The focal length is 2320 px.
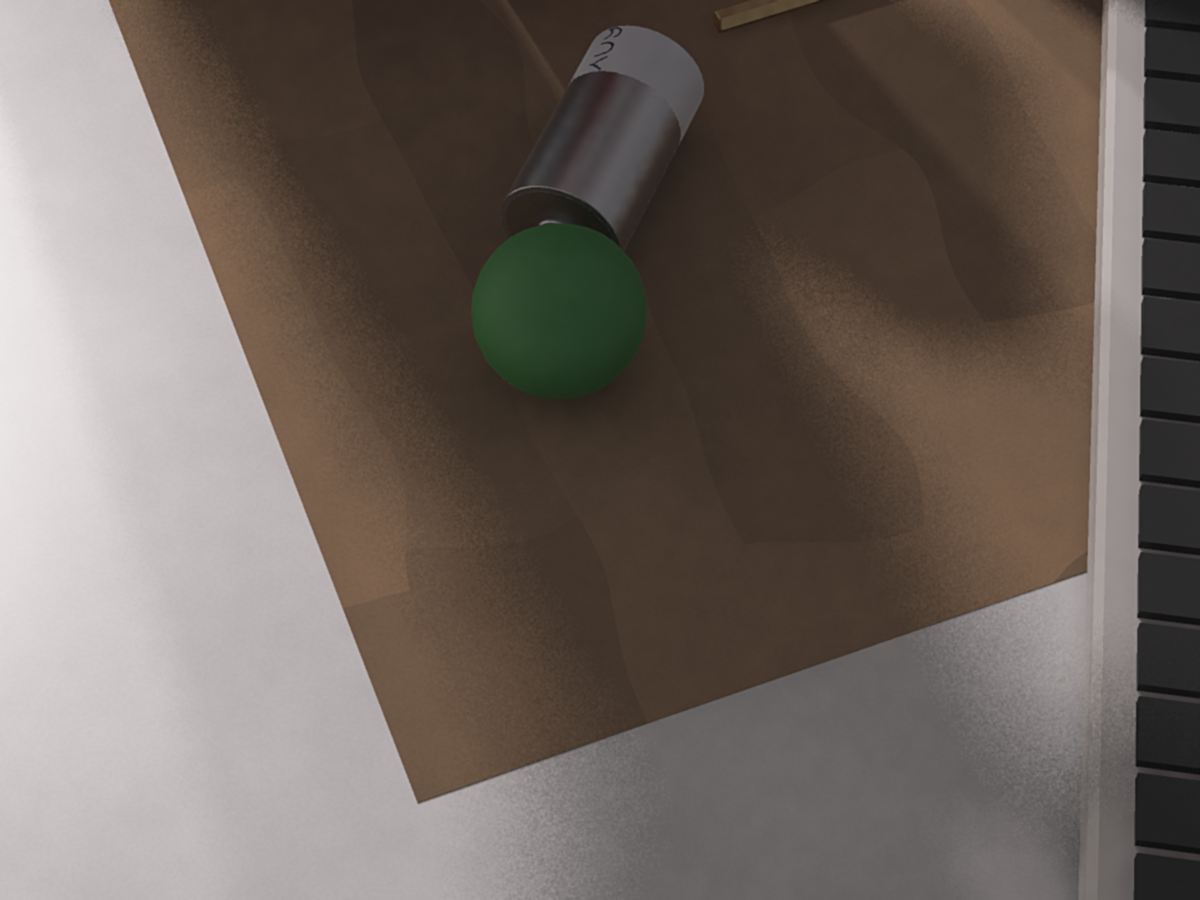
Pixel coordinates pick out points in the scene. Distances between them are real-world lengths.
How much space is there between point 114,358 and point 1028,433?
0.23 meters

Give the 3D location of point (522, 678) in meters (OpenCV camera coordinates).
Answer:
(-0.018, 0.052, 0.531)

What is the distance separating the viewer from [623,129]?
58.6 centimetres

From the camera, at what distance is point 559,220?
581 millimetres

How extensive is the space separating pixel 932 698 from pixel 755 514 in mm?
63

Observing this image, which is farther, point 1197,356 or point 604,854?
point 1197,356

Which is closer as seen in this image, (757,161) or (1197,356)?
(1197,356)

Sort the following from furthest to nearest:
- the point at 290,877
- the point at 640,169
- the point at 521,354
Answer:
the point at 640,169 > the point at 521,354 > the point at 290,877

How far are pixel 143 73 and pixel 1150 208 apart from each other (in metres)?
0.27

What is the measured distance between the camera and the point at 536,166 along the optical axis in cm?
58.1

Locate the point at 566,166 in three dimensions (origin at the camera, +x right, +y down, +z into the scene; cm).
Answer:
(-0.8, -7.1, 57.7)

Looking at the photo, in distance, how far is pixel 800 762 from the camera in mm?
520

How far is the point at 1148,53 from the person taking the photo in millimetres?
624

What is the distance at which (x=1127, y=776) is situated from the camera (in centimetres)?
50.2

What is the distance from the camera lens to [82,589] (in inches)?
21.41

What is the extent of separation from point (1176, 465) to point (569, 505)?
0.14 metres

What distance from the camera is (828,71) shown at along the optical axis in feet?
2.11
